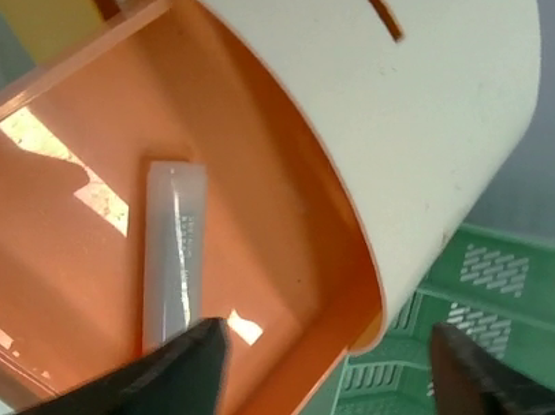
Question: How far forward is the pale marker, measured from the fingertips along where the gripper points?
(A) 20.5 cm (B) 13.0 cm (C) 8.2 cm (D) 5.2 cm
Answer: D

Question: How far forward is the orange drawer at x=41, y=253, measured from the fingertips along where the gripper points?
(A) 3.7 cm (B) 8.0 cm
Answer: A

Question: For the orange drawer, what's the left/right correction for the gripper?
(A) left 9.9 cm (B) right 9.9 cm
Answer: A

Question: Does the pale marker lie left or right of the jaws?
(A) left (B) right
Answer: A

